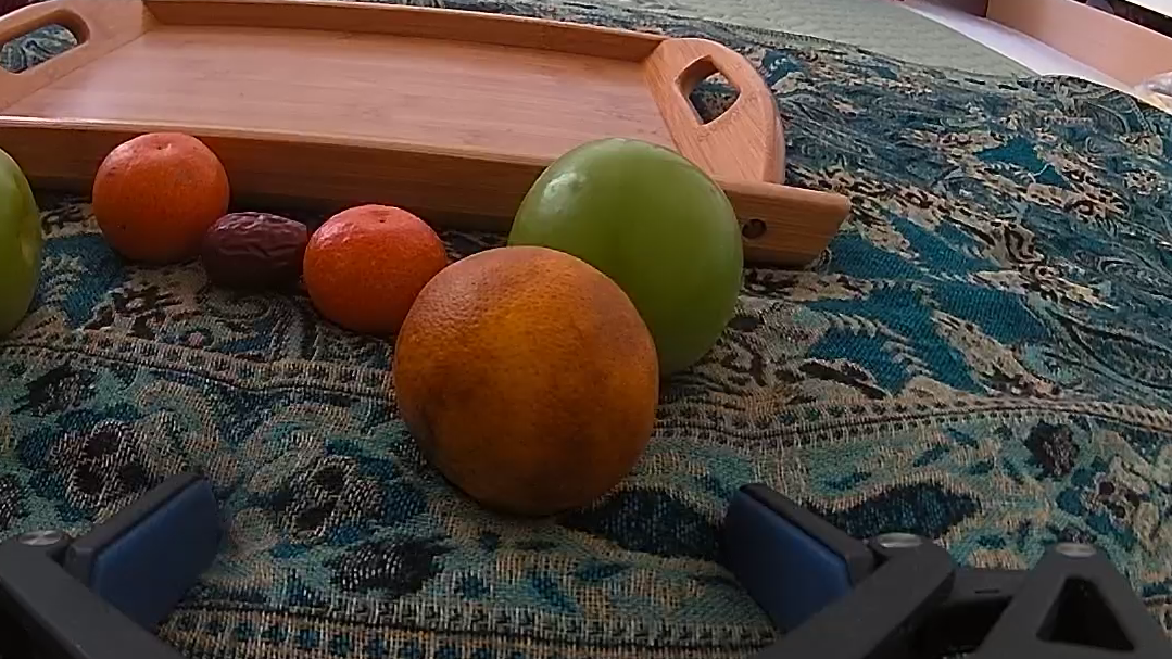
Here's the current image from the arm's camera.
which of the wooden tray and the tangerine near 374,255 does the camera see from farther away
(a) the wooden tray
(b) the tangerine

a

gripper aperture needed for the large orange near 525,357?
(a) 34 millimetres
(b) 70 millimetres
(c) 49 millimetres

c

Say the depth of the large orange near 525,357.
(a) 130 millimetres
(b) 75 millimetres

a

Determine the distance from the tangerine near 374,255 to the wooden tray near 435,113.
(a) 96 millimetres
(b) 156 millimetres
(c) 251 millimetres
(d) 405 millimetres

b

